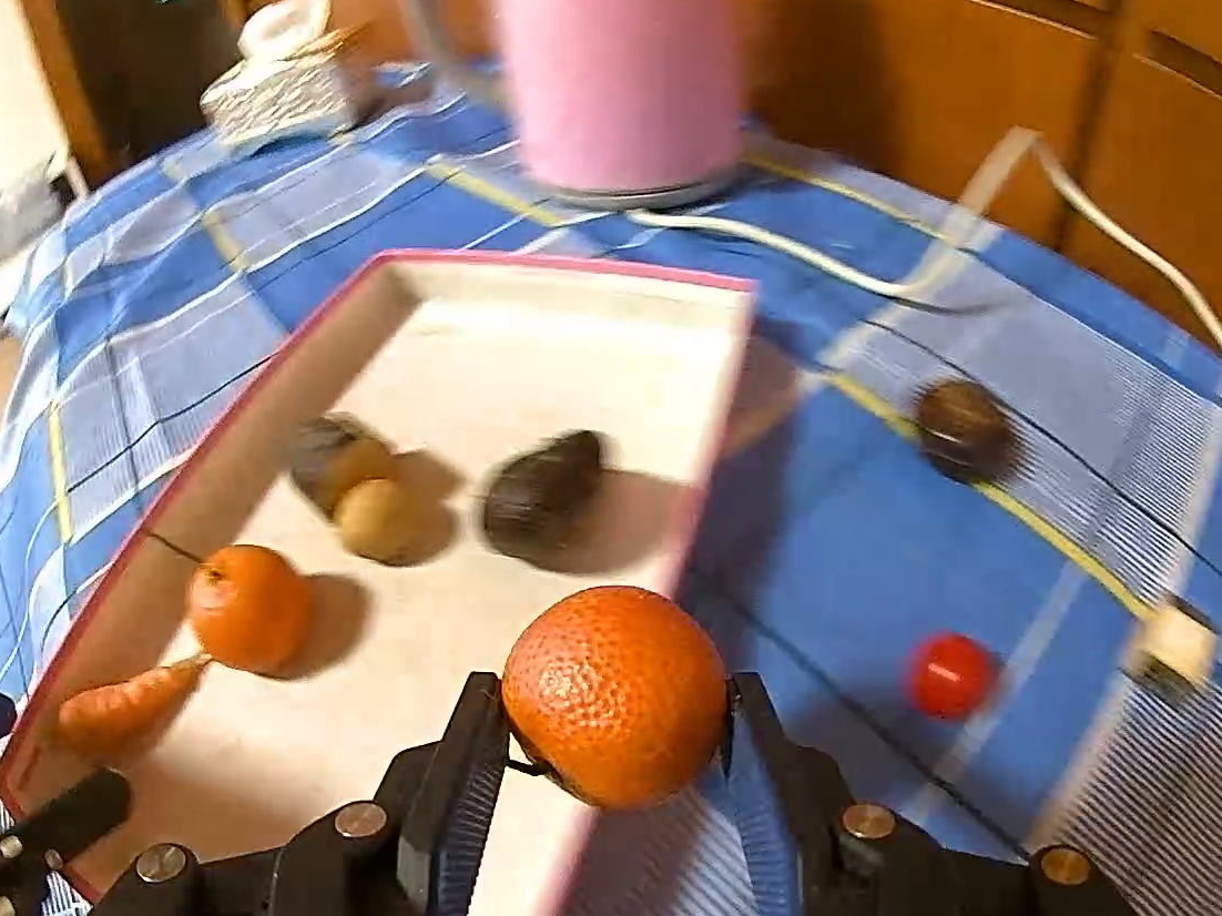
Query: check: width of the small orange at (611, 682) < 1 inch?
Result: No
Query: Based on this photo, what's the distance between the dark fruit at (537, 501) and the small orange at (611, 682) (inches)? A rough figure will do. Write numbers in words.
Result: Four inches
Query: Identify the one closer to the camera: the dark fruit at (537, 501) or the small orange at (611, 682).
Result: The small orange
